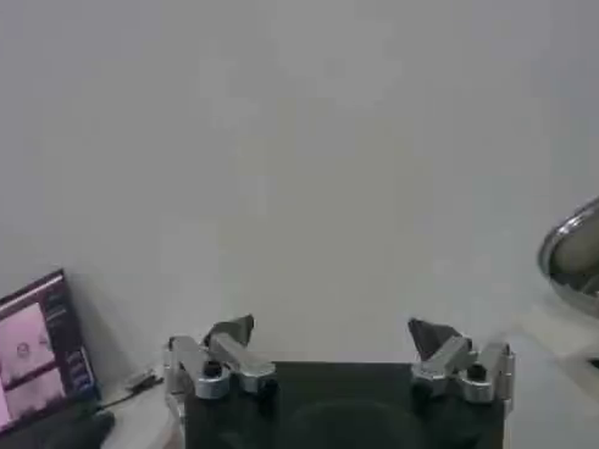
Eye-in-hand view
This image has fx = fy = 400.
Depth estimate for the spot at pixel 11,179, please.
80.0 centimetres
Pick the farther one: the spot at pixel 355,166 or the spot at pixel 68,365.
the spot at pixel 68,365
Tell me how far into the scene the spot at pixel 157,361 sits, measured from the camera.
79.1 centimetres
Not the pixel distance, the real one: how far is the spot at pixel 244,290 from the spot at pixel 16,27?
62.9 centimetres
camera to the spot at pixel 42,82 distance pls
74.9 centimetres
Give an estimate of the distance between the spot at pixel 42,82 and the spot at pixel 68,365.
53.1 centimetres
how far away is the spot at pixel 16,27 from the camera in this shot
73.9 centimetres
